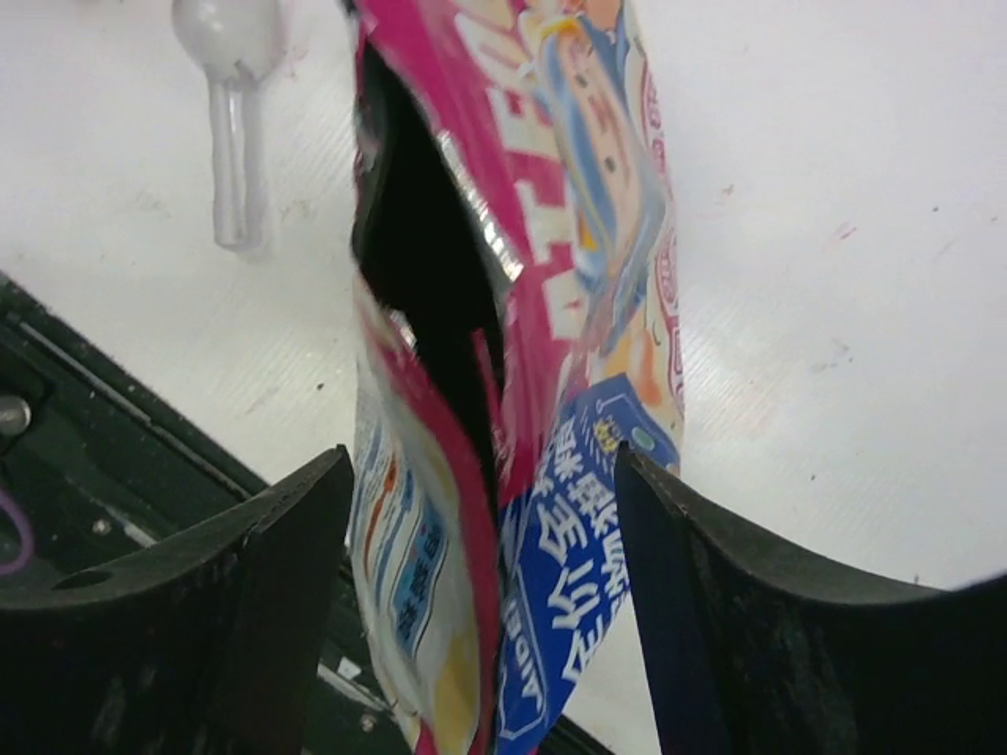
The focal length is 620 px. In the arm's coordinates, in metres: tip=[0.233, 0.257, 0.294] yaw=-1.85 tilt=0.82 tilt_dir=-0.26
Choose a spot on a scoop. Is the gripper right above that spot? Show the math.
Scoop: at (232, 38)
Where the gripper would land: (507, 387)
Offset right in the image ≈ -0.171 m
Offset up in the image ≈ 0.226 m
Image right, in the arm's axes = (cos(yaw), sin(yaw)) = (cos(-1.85), sin(-1.85)) = (-0.276, -0.961)
Image up, in the arm's axes = (-sin(yaw), cos(yaw)) = (0.961, -0.276)
Move = offset right * image right + offset up * image up = -0.171 * (-0.276, -0.961) + 0.226 * (0.961, -0.276) = (0.264, 0.102) m
New position = tip + move = (0.233, 0.257) + (0.264, 0.102) = (0.497, 0.359) m
Length of the move = sqrt(0.264^2 + 0.102^2) = 0.283 m
Lined up (within 0.02 m)? 0.283 >= 0.02, so no
